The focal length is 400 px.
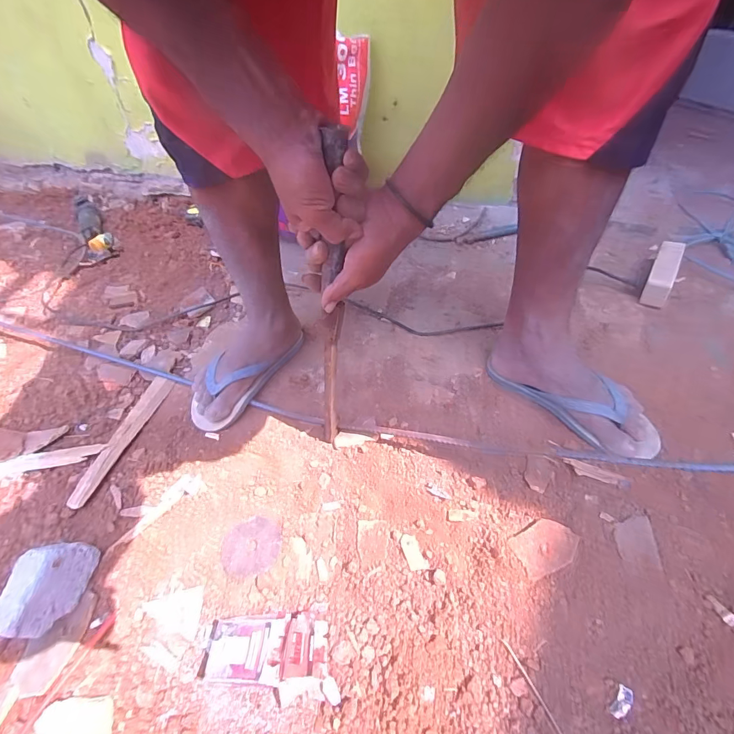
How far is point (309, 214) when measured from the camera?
367mm

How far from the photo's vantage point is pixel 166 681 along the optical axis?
429 millimetres

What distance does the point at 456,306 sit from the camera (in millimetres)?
826

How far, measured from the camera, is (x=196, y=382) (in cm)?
69.0

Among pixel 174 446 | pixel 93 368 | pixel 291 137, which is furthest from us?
pixel 93 368

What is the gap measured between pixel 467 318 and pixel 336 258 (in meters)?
0.440

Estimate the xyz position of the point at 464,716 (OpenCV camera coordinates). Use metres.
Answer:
(0.091, 0.325, 0.375)

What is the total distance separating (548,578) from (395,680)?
195 mm

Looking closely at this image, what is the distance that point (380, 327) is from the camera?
805 millimetres

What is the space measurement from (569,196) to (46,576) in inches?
28.48

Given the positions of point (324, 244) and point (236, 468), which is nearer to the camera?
point (324, 244)

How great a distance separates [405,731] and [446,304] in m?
0.674

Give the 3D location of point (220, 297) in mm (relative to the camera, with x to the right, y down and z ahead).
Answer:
(-346, -165, 949)

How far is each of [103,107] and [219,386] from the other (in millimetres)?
1160

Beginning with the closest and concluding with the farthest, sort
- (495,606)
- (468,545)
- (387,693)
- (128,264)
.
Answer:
(387,693) → (495,606) → (468,545) → (128,264)

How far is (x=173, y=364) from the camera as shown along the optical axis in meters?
0.796

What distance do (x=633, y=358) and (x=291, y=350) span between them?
60.3cm

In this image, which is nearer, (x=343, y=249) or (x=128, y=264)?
(x=343, y=249)

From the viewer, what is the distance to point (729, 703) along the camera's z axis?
0.362 metres

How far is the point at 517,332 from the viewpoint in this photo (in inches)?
23.34

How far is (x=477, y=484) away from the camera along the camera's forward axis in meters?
0.535

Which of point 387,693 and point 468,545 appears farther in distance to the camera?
point 468,545

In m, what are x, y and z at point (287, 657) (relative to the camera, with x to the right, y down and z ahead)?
(-0.082, 0.298, 0.413)
